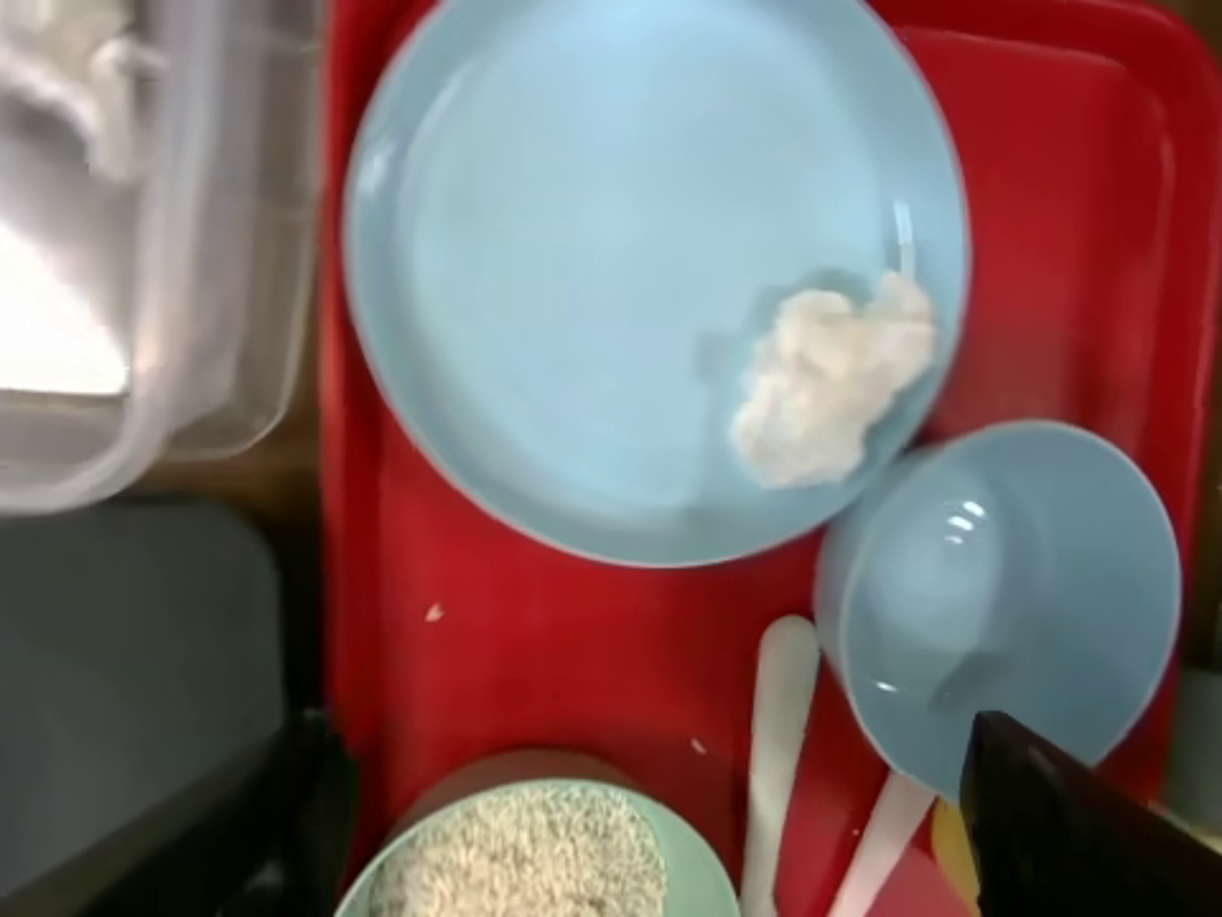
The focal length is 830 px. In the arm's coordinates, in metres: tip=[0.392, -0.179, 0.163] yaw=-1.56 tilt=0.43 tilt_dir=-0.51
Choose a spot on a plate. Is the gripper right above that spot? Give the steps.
Plate: pixel (609, 253)
Spot straight below the gripper: (540, 531)
Offset right in the picture ≈ 0.022 m
Offset up in the picture ≈ 0.084 m
Picture right, in the arm's axes = (cos(yaw), sin(yaw)) = (cos(-1.56), sin(-1.56)) = (0.011, -1.000)
Picture up, in the arm's axes = (-sin(yaw), cos(yaw)) = (1.000, 0.011)
Move = offset right × picture right + offset up × picture up = 0.022 × (0.011, -1.000) + 0.084 × (1.000, 0.011) = (0.084, -0.021) m
New position = tip + move = (0.392, -0.179) + (0.084, -0.021) = (0.476, -0.200) m
Distance to move = √(0.084² + (-0.021)²) = 0.087 m
Lined up (within 0.02 m)? 0.087 ≥ 0.02, so no
